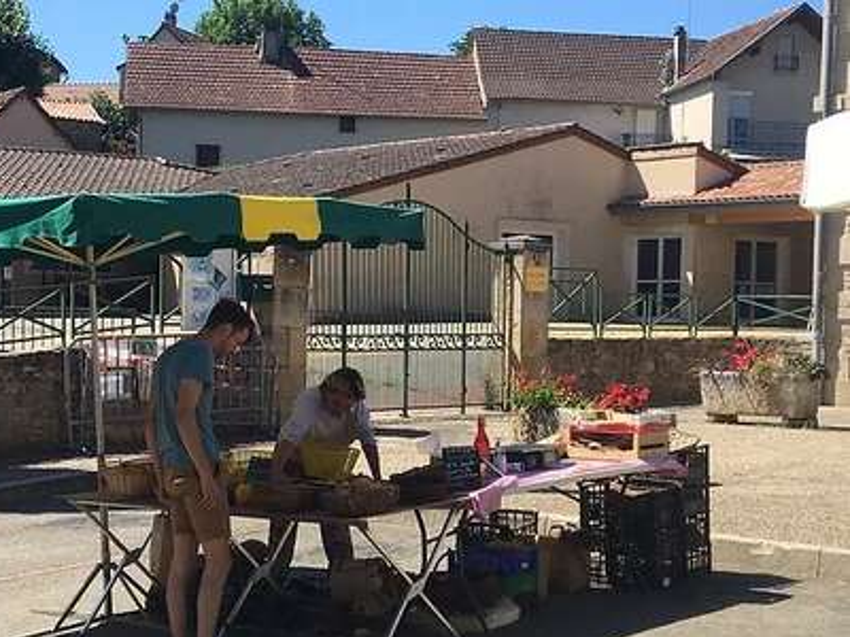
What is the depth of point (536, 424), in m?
11.94
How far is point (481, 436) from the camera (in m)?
7.34
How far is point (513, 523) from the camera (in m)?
8.05
